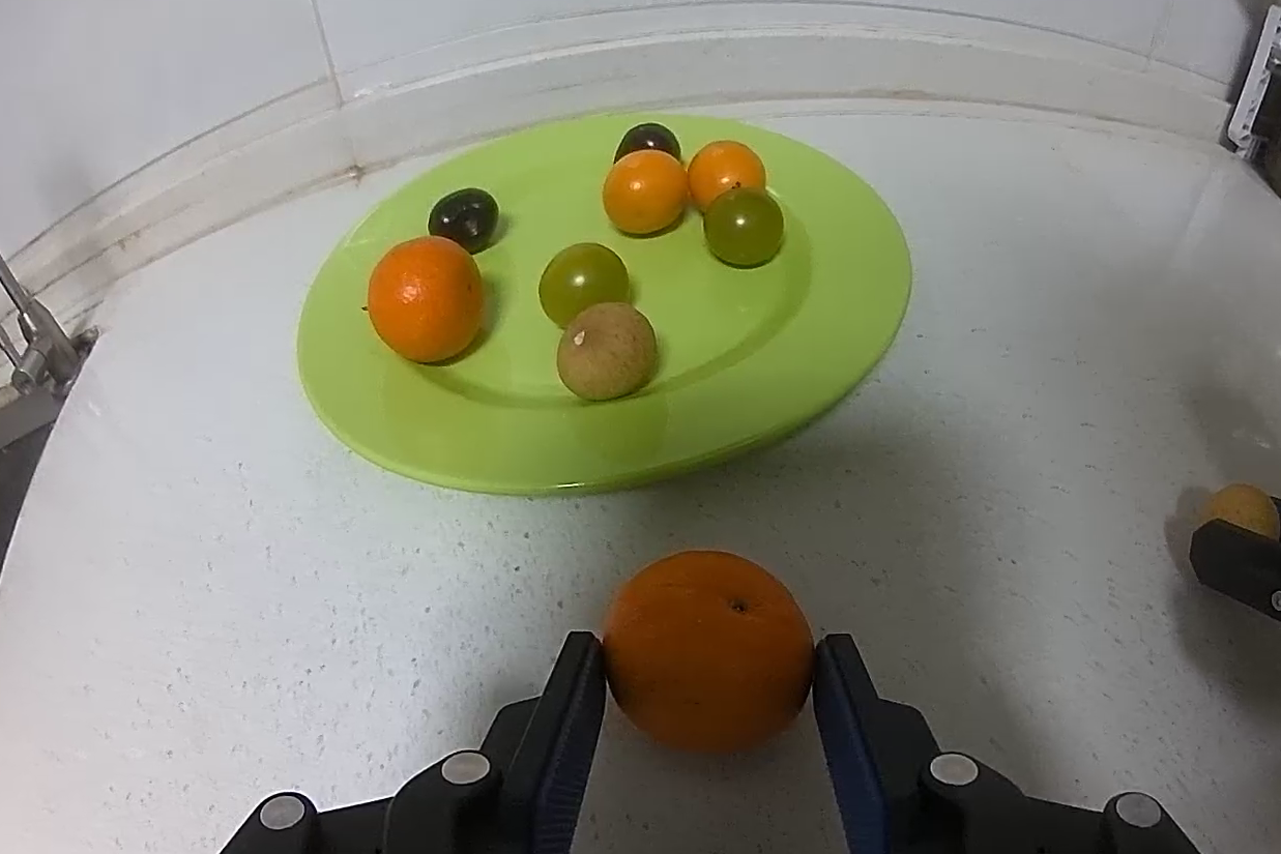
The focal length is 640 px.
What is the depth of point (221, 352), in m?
0.212
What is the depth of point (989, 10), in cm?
30.2
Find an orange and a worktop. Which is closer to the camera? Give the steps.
Orange: pixel (709, 650), depth: about 10.3 cm
Worktop: pixel (1026, 302), depth: about 21.6 cm
Compare the depths: 10.3 < 21.6
Closer to the camera: orange
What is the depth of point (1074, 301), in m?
0.218
